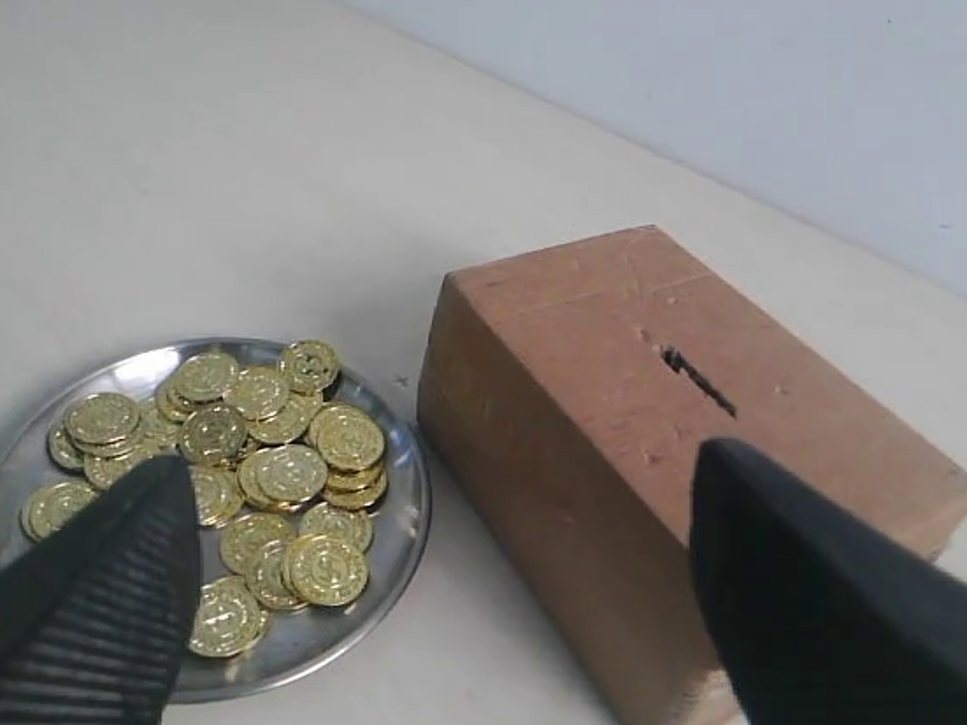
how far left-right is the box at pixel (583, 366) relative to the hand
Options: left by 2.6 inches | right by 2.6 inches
right by 2.6 inches
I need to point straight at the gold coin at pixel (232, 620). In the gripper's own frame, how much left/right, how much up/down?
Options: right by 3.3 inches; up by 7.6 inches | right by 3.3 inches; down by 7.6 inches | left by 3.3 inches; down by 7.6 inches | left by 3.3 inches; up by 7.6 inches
left by 3.3 inches; down by 7.6 inches
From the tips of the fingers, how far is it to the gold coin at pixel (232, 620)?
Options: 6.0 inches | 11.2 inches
11.2 inches
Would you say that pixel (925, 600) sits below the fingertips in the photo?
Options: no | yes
yes
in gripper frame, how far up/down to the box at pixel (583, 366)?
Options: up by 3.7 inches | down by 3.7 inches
down by 3.7 inches
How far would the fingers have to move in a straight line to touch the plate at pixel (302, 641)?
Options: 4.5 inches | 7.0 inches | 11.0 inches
11.0 inches
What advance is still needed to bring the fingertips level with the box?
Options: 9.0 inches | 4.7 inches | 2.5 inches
9.0 inches
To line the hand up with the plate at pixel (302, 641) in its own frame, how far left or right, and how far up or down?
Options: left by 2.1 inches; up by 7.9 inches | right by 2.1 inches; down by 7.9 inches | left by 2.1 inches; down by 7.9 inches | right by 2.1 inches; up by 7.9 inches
left by 2.1 inches; down by 7.9 inches
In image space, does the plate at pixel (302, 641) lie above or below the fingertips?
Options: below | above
below
